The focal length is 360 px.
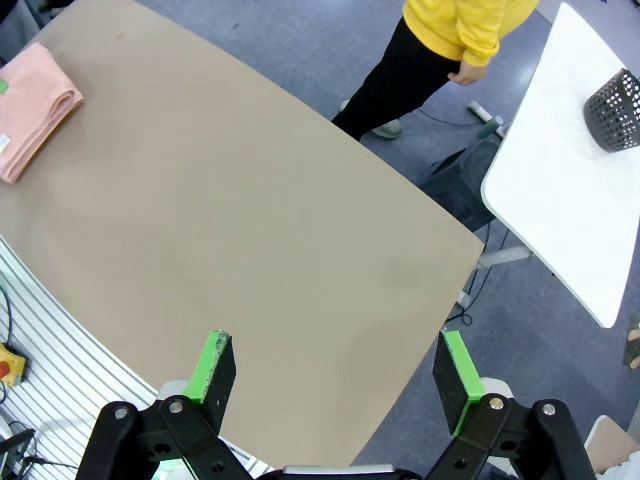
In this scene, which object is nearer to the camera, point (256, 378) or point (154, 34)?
point (256, 378)

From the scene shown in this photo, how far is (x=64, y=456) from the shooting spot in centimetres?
59.9

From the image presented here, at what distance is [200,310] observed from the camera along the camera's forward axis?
1.944ft

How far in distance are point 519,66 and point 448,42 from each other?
70.05 inches

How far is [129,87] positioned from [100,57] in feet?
0.444

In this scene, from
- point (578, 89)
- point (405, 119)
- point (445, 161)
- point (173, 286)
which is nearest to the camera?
point (173, 286)

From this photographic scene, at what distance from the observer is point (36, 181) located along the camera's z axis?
56.5cm

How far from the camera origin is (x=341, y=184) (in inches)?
26.65

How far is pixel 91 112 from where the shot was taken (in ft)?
1.996

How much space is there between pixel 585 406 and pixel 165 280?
2404 mm

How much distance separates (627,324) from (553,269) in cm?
197.8

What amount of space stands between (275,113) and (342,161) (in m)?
0.164

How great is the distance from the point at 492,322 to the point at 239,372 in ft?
4.773

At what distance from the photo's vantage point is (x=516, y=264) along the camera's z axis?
1723 mm

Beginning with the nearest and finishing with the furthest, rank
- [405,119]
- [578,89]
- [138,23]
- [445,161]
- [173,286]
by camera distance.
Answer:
1. [173,286]
2. [138,23]
3. [578,89]
4. [445,161]
5. [405,119]

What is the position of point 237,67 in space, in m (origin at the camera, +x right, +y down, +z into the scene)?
(-0.175, -0.375, 0.682)

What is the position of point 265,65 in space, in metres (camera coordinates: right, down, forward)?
(-0.278, -0.908, 1.645)

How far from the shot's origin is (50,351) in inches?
25.19

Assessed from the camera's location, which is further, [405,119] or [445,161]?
[405,119]

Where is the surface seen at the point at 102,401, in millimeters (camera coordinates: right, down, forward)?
(-482, 341, 646)

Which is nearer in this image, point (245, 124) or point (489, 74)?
point (245, 124)

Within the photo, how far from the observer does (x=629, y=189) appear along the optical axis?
2.890ft

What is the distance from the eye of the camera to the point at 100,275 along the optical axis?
0.567 meters
